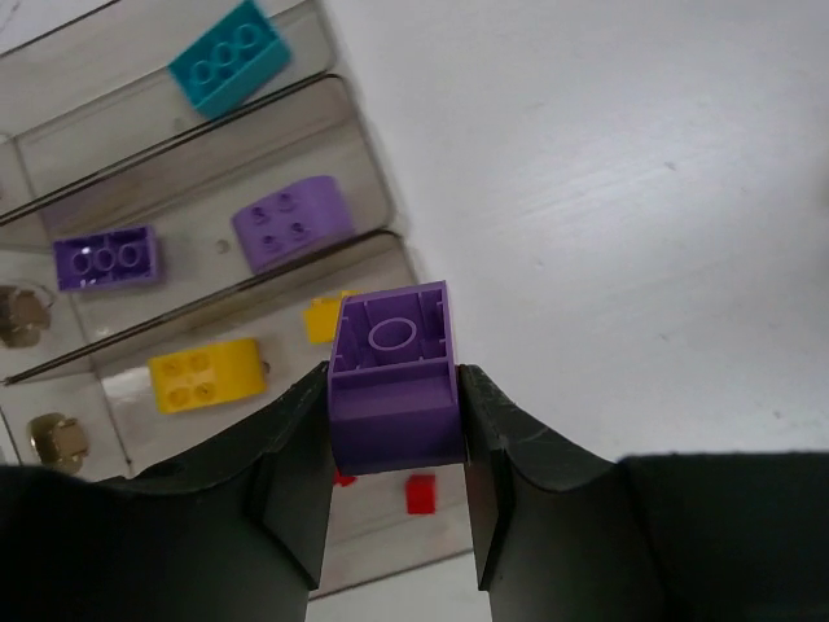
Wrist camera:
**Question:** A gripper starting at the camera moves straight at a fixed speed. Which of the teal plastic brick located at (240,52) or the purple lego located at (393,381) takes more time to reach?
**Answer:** The teal plastic brick.

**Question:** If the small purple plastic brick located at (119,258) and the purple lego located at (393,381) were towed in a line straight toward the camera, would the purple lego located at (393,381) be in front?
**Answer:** Yes.

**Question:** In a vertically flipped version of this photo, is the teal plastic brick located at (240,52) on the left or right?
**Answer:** Left.

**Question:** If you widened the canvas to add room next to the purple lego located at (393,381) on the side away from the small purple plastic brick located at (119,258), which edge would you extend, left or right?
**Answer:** Right.

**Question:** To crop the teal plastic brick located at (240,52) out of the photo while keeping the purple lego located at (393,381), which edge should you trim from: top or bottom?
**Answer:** Top.

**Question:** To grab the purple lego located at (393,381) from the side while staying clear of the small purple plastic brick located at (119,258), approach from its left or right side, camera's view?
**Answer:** Right.

